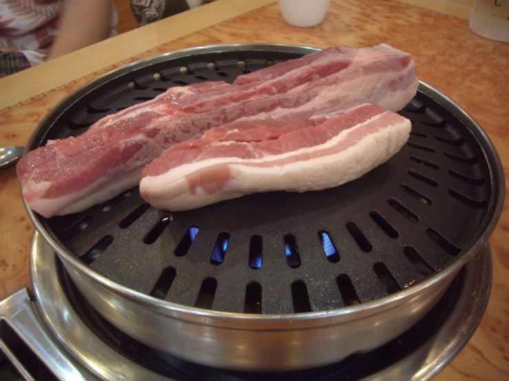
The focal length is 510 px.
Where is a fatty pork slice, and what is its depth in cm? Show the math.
Position in the image: (204, 111)
Opposite edges: (20, 180), (411, 56)
Span in the image = √((411 − 20)² + (180 − 56)²) = 410 px
Real span ≈ 30.3 cm
Depth = focal length × real span ÷ span in the image = 510 × 30.3 ÷ 410 = 37.7 cm
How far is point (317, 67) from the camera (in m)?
0.40
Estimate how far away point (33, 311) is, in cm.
34.2
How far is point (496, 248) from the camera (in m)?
0.39
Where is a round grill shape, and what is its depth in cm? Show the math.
Position in the image: (279, 236)
Opposite edges: (48, 240), (492, 226)
Span in the image = √((492 − 48)² + (240 − 226)²) = 444 px
Real span ≈ 28.4 cm
Depth = focal length × real span ÷ span in the image = 510 × 28.4 ÷ 444 = 32.6 cm
